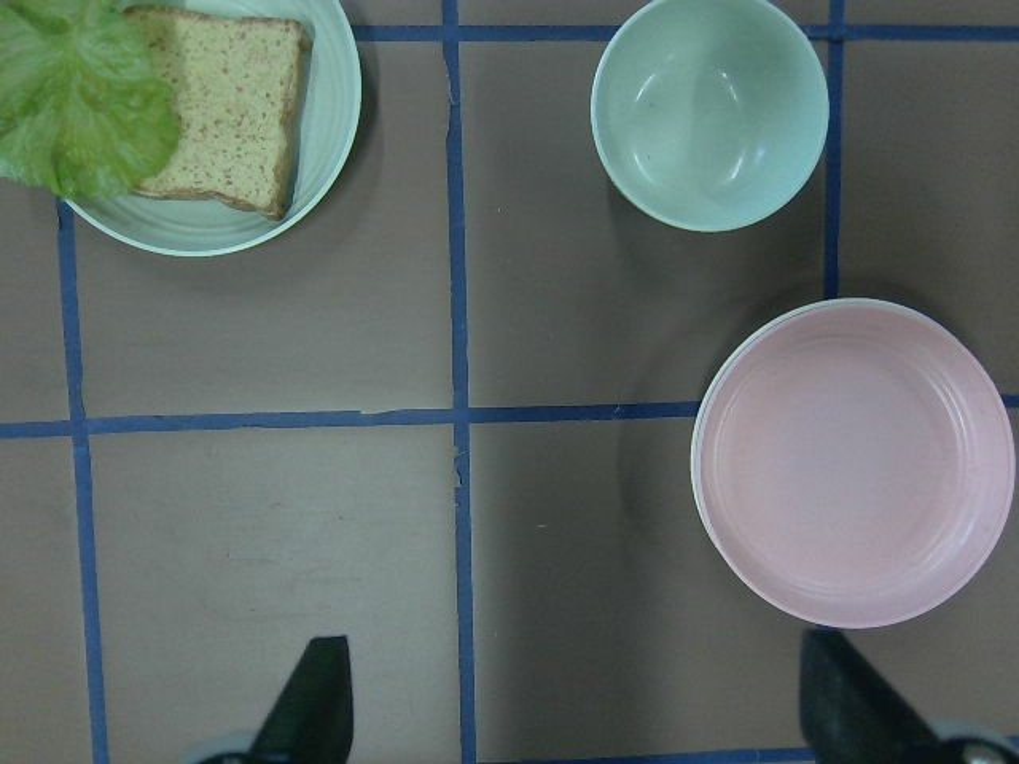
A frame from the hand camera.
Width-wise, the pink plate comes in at 21.0 centimetres.
